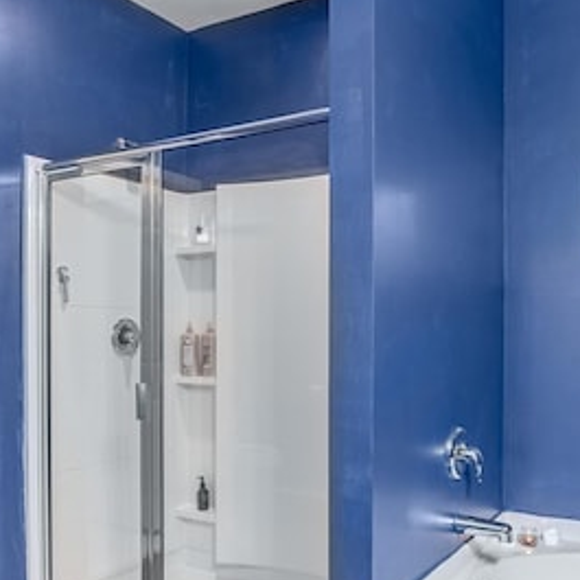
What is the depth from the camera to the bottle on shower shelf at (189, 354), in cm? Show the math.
Edges: (189, 325), (189, 377)
Real size across the line of sight ≈ 23.3 cm
Size in the image = 377 − 325 = 52 px
Focal length ≈ 690 px
Distance from the camera = focal length × real size / size in the image = 690 × 23.3 / 52 = 309.2 cm
